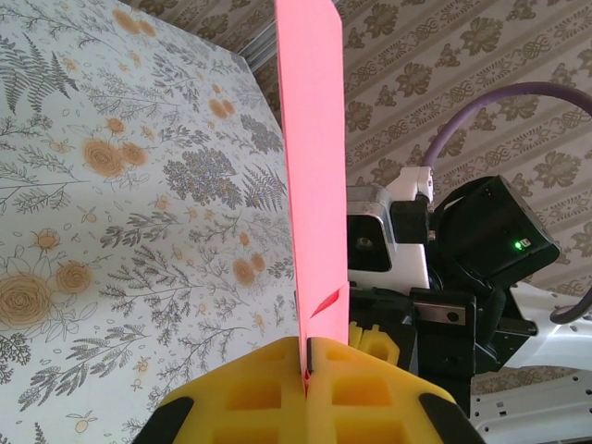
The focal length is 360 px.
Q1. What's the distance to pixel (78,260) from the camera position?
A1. That's 12.4 in.

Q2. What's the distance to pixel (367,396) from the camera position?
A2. That's 2.8 in.

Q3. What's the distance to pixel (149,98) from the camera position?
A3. That's 19.4 in.

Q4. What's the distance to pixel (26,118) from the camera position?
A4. That's 13.2 in.

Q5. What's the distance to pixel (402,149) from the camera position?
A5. That's 29.5 in.

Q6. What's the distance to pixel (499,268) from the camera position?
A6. That's 9.5 in.

